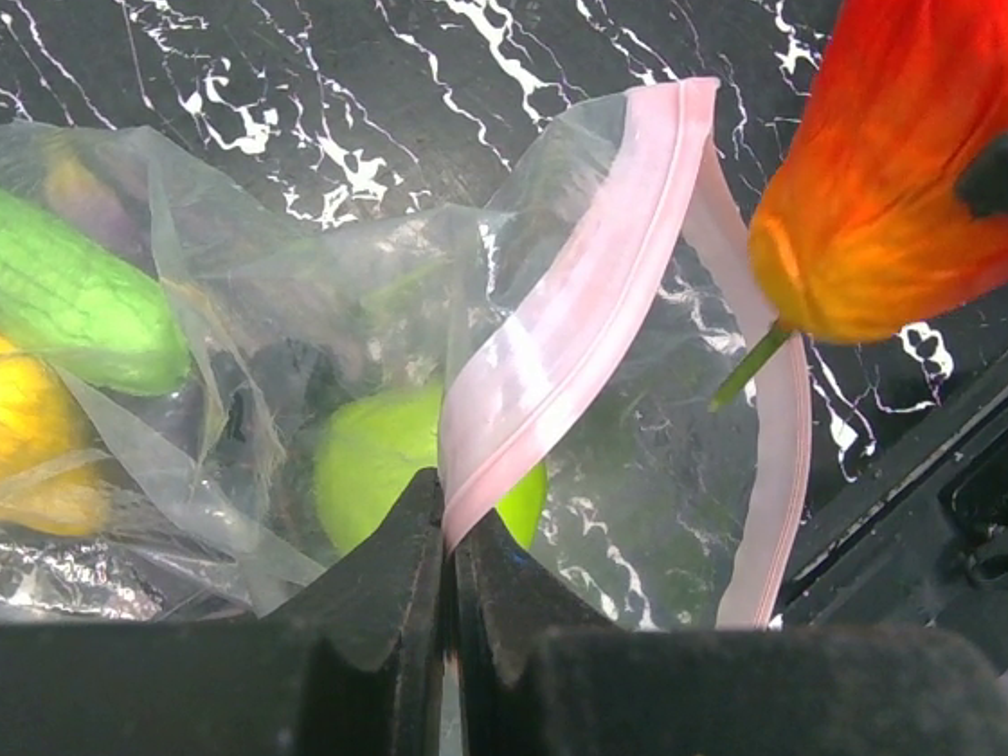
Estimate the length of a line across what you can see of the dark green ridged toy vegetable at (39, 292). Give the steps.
Physical span ~ 4.5 cm
Edge pixels: (10, 338), (78, 232)
Apparent span = sqrt((78 - 10)**2 + (338 - 232)**2) = 126 px
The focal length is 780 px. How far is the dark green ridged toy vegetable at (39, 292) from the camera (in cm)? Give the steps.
Distance = focal length * physical span / apparent span = 780 * 4.5 / 126 = 27.9 cm
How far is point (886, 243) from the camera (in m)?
0.117
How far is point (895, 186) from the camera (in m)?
0.113
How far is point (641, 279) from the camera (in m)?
0.123
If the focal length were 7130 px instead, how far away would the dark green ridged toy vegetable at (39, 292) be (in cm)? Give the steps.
Distance = focal length * physical span / apparent span = 7130 * 4.5 / 126 = 254.6 cm
